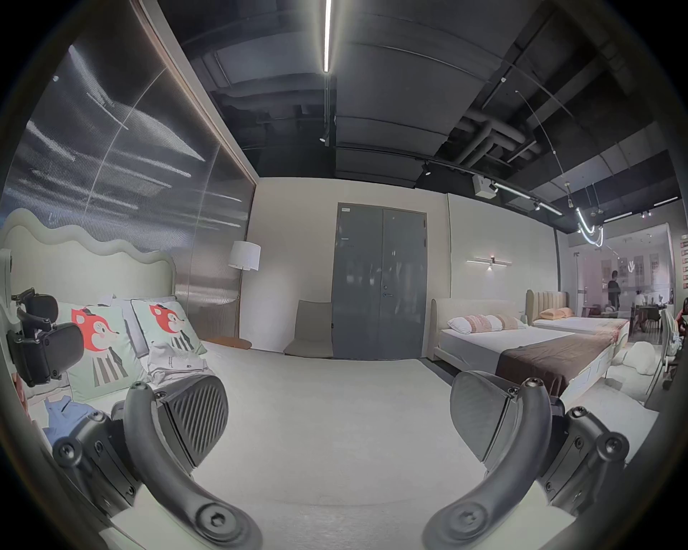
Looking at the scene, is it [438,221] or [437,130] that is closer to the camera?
[437,130]

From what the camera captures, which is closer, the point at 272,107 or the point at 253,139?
the point at 272,107

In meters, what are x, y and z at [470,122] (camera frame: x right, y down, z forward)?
(1.925, -2.346, 2.122)

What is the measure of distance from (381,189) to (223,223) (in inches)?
94.30

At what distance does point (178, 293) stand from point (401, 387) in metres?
1.888

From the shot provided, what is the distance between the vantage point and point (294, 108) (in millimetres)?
2444

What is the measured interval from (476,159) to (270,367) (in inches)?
163.85

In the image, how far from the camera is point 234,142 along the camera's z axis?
6.388ft

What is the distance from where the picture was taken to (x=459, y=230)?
307.6cm

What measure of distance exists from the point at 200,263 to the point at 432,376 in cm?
226.6

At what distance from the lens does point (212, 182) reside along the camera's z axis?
70.75 inches

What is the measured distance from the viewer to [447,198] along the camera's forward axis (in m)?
3.121

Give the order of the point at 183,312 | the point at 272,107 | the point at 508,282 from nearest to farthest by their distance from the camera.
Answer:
the point at 183,312, the point at 272,107, the point at 508,282

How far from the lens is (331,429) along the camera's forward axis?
550 mm

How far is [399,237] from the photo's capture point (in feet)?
9.933

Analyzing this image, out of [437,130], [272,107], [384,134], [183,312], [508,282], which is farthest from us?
[508,282]

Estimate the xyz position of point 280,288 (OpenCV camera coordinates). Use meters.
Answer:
(-0.922, 0.174, 2.840)

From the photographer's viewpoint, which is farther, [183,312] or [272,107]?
[272,107]

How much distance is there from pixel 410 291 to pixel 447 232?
119.1 cm

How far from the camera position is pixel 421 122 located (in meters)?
1.688

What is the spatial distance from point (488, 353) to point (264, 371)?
1947 millimetres

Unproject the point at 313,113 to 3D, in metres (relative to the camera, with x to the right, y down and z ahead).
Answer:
(-0.490, -2.629, 2.582)

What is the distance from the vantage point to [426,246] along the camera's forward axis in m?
3.036
